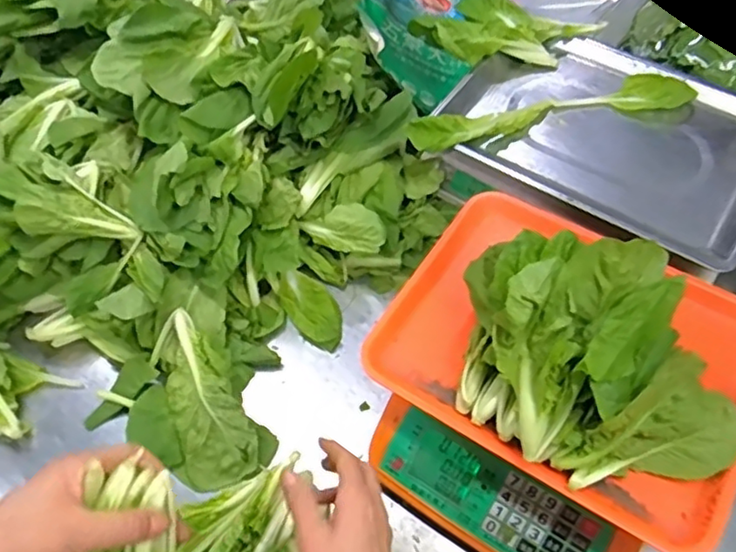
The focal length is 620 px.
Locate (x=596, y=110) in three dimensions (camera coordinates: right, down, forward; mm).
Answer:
(247, -179, 663)

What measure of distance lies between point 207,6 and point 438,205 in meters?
0.360

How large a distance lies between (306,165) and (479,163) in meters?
0.184

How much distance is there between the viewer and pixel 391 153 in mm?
673

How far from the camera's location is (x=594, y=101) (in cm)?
66.7

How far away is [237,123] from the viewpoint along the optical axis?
0.625 m

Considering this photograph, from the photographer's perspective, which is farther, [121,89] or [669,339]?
[121,89]

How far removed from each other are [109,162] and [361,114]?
26.4 cm

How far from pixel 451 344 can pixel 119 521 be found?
0.279 meters

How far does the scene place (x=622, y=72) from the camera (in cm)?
68.0

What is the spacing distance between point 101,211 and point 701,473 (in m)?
0.570

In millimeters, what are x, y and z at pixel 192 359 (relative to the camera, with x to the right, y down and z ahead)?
(-168, 80, 602)

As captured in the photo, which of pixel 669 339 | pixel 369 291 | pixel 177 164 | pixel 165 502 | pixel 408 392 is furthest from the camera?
pixel 369 291

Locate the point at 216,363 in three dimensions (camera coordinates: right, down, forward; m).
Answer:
(-0.143, 0.083, 0.596)

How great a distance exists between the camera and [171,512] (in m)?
0.380

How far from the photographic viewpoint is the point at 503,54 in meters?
0.705

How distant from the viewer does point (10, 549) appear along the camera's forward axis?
32.7 cm

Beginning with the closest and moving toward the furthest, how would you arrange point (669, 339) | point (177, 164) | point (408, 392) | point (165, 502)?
point (165, 502) < point (669, 339) < point (408, 392) < point (177, 164)

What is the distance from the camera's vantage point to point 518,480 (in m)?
0.489

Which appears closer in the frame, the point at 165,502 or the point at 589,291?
the point at 165,502

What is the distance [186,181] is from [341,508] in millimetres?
346

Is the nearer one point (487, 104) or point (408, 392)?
point (408, 392)

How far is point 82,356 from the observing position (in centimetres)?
66.0
